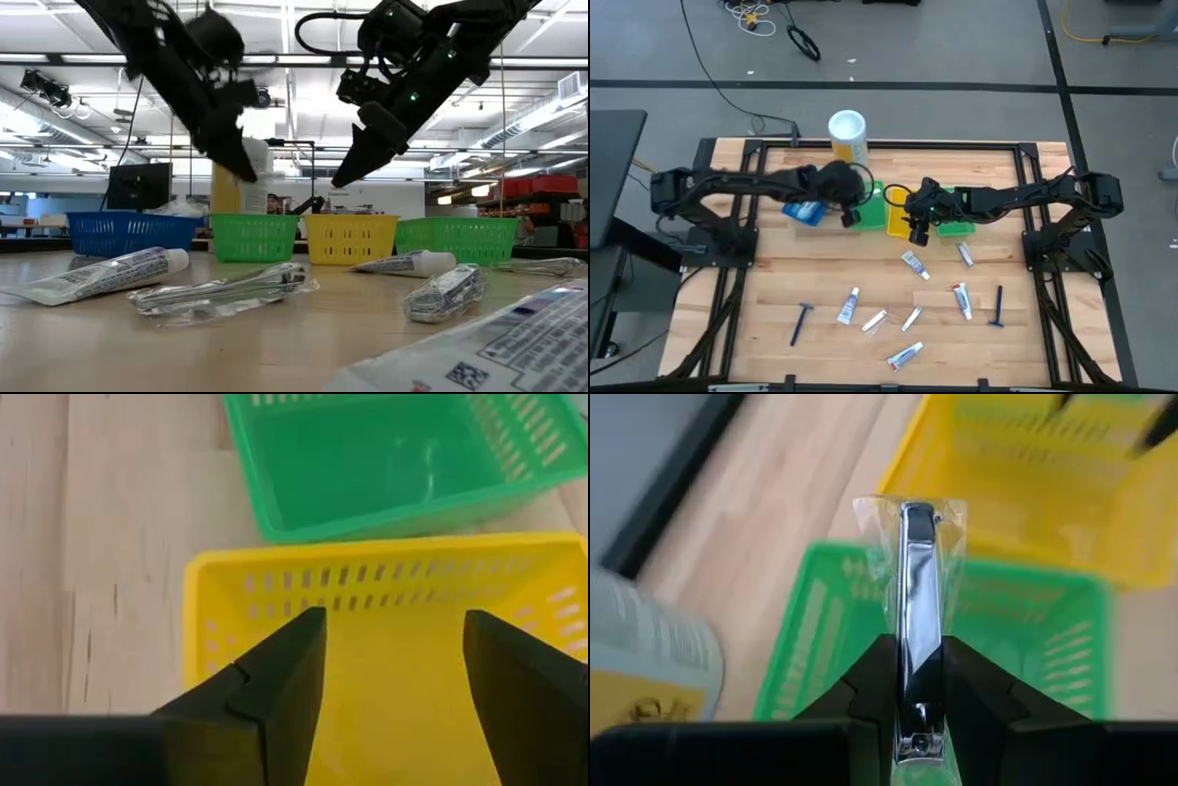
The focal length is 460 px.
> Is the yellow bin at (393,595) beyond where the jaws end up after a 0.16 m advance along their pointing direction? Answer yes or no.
no
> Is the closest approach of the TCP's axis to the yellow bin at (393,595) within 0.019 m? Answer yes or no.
no
